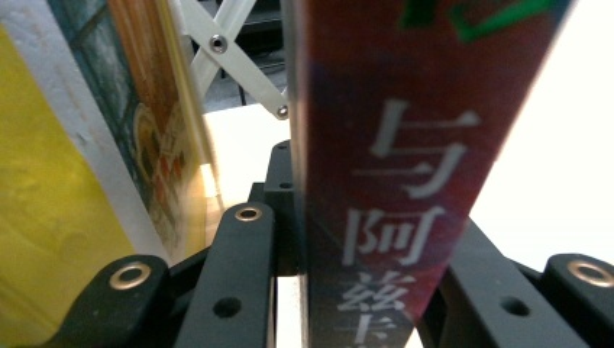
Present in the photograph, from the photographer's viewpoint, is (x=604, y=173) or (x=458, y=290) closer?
(x=458, y=290)

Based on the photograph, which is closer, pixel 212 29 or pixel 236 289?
pixel 236 289

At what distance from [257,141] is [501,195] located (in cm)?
19.2

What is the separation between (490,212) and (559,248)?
41mm

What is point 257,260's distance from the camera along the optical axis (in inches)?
2.39

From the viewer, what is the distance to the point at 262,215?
76 millimetres

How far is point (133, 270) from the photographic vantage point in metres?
0.060

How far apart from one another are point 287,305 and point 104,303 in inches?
4.84

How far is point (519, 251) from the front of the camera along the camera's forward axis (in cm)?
18.7

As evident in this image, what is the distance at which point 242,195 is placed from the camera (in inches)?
8.73

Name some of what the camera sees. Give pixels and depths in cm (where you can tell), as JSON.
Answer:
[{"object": "dark red book", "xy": [406, 145]}, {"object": "yellow-covered book", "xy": [44, 218]}, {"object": "white metal bookend", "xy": [230, 58], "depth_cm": 17.0}]

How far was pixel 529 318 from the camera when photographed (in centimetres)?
4.9

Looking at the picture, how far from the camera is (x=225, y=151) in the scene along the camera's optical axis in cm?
25.8

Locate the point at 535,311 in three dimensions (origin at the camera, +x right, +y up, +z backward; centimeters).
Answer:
(3.7, -2.2, -5.0)

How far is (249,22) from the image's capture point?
4.133ft

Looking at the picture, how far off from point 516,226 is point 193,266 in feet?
0.675

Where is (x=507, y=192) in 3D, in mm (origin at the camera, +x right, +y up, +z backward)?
(143, -13, -223)
